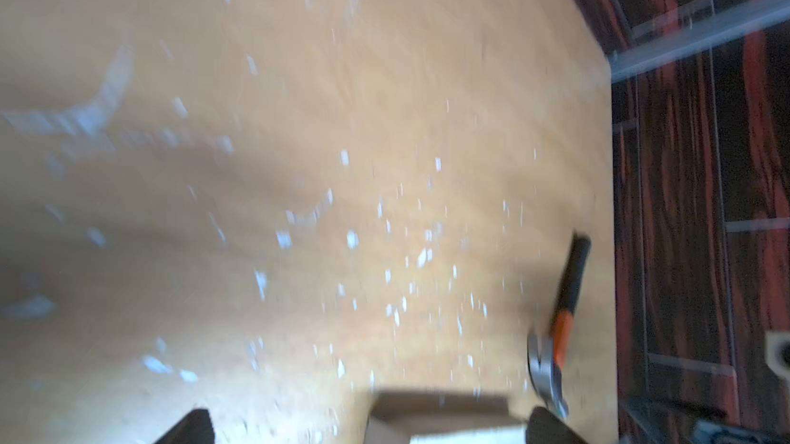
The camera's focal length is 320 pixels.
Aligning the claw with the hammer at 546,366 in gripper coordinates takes 20.9 cm to the right and 19.3 cm down.
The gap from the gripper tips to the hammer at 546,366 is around 34.8 cm.
